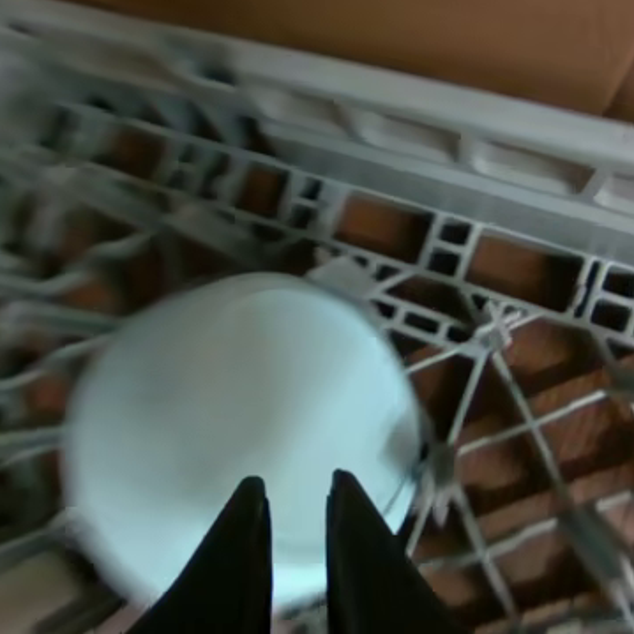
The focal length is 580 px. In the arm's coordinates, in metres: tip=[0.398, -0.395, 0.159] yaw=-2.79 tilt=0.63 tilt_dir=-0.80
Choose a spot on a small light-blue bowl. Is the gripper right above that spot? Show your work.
Small light-blue bowl: at (241, 396)
Where the gripper would land: (372, 459)
Offset right in the picture ~ -0.038 m
Offset up in the picture ~ 0.020 m
Picture right, in the arm's axes = (cos(yaw), sin(yaw)) = (cos(-2.79), sin(-2.79)) = (-0.939, -0.344)
Picture up, in the arm's axes = (-sin(yaw), cos(yaw)) = (0.344, -0.939)
Move = offset right * picture right + offset up * picture up = -0.038 * (-0.939, -0.344) + 0.020 * (0.344, -0.939) = (0.043, -0.006) m
Goal = tip + move = (0.398, -0.395) + (0.043, -0.006) = (0.441, -0.401) m
Length of the move = sqrt(0.043**2 + (-0.006)**2) = 0.043 m
Lined up (within 0.02 m)? 0.043 >= 0.02, so no
